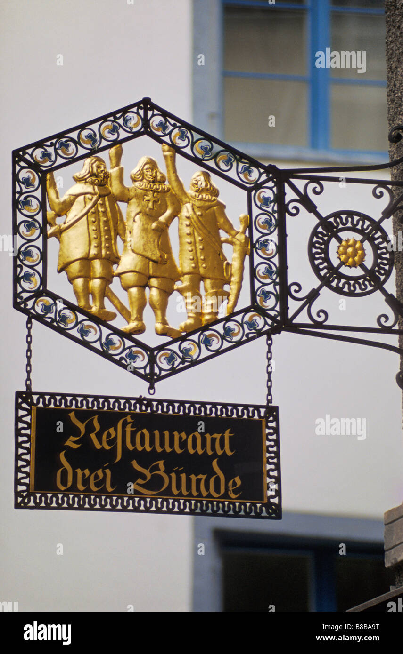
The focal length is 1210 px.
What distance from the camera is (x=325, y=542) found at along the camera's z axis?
7.66 meters

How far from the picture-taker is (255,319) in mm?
4957

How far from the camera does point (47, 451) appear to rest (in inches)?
183

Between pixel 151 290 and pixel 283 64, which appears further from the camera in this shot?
pixel 283 64

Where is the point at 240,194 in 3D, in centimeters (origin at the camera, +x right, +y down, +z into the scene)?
(26, -90, 819)

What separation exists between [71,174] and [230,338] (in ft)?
11.4

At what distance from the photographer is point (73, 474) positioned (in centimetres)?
464

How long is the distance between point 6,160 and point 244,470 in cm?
395

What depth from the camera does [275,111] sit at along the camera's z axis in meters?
8.68

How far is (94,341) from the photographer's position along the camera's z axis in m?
4.90

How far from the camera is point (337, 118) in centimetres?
880

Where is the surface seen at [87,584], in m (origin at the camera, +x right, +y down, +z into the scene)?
(-0.68, 1.55, 7.30)

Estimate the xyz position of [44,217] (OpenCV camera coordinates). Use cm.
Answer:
(-64, -45, 494)

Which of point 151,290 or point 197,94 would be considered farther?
point 197,94

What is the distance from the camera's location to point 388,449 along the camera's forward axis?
7891mm

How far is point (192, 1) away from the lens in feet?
28.0

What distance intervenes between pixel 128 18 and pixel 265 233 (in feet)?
13.1

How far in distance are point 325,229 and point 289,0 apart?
14.7 ft

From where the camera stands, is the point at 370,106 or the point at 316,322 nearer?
the point at 316,322
